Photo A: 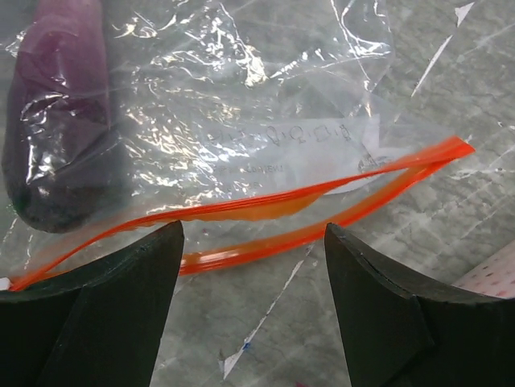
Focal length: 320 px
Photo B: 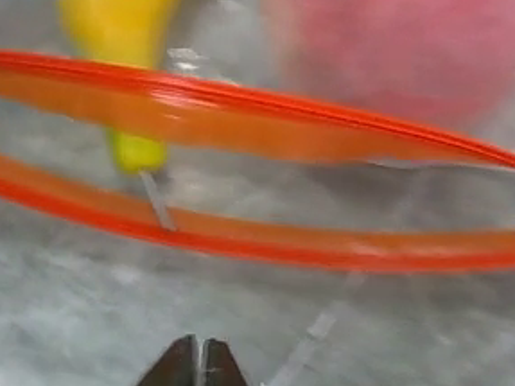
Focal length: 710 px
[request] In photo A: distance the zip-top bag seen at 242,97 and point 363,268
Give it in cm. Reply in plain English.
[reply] Measured in 3D, the distance from the zip-top bag seen at 242,97 to point 363,268 is 14.7 centimeters.
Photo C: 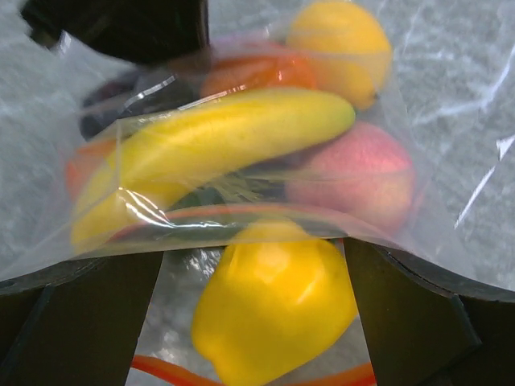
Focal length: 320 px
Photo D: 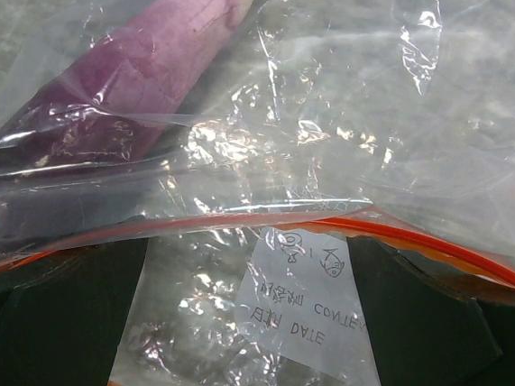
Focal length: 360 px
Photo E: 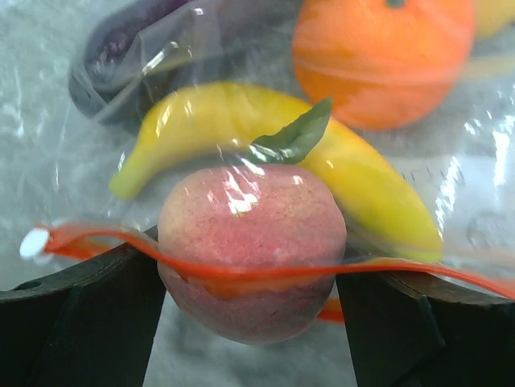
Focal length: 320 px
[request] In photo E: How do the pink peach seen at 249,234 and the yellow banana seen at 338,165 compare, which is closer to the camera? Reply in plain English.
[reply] From the camera's viewpoint, the closer of the pink peach seen at 249,234 and the yellow banana seen at 338,165 is the pink peach.
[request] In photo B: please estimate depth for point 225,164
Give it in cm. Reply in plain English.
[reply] Along the camera's viewing axis, point 225,164 is 20.8 centimeters out.
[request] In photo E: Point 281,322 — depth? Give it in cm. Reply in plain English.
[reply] Along the camera's viewing axis, point 281,322 is 10.7 centimeters out.
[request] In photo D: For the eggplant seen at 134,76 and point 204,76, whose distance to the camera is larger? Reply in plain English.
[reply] Depth comparison of the eggplant seen at 134,76 and point 204,76: the farther is point 204,76.
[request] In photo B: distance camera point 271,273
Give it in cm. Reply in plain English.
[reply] Measured from the camera, point 271,273 is 20.4 centimeters away.
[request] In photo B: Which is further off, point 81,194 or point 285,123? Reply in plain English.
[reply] Checking point 81,194 against point 285,123, the farther from the camera turns out to be point 81,194.
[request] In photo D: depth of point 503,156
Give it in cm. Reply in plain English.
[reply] The range from the camera to point 503,156 is 15.3 centimeters.
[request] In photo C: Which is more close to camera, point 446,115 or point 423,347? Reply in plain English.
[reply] Weighing point 446,115 against point 423,347 for camera distance, the nearer is point 423,347.
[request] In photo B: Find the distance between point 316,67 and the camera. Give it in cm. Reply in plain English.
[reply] The camera is separated from point 316,67 by 21.5 centimeters.
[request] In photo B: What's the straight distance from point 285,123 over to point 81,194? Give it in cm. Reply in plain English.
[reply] Point 81,194 lies at a distance from point 285,123 of about 7.2 centimeters.
